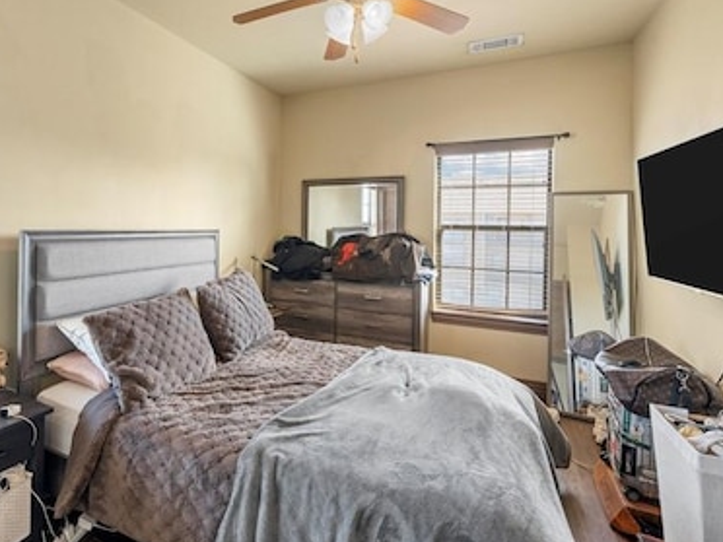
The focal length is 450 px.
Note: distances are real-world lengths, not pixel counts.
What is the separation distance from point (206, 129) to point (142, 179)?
86 cm

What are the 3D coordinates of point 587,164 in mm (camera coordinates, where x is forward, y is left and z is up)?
(3888, -1655, 865)

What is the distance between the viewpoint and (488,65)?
394 centimetres

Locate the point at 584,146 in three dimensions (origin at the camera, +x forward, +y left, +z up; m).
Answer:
(3.88, -1.63, 1.00)

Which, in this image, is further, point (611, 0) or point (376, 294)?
point (376, 294)

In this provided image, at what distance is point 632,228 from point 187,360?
3.28 m

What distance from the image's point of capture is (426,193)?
422 cm

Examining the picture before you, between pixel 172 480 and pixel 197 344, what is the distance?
2.48ft

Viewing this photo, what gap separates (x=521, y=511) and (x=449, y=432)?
36 cm

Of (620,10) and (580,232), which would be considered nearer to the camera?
(620,10)

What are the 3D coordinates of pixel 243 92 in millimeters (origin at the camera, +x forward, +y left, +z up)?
(3824, 1095, 1646)

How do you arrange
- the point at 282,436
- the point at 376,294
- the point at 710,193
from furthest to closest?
1. the point at 376,294
2. the point at 710,193
3. the point at 282,436

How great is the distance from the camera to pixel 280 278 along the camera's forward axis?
4.02m

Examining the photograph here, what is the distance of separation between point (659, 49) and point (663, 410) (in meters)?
2.21

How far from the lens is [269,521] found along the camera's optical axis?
1.47 meters

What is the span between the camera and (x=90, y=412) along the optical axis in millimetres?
1773

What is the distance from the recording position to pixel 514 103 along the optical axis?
12.9ft

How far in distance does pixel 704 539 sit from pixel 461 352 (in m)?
2.49

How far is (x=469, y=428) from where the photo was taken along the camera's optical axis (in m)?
1.80

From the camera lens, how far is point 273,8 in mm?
1963

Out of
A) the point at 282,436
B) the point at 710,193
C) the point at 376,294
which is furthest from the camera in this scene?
the point at 376,294

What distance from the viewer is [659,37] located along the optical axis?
3.12 m
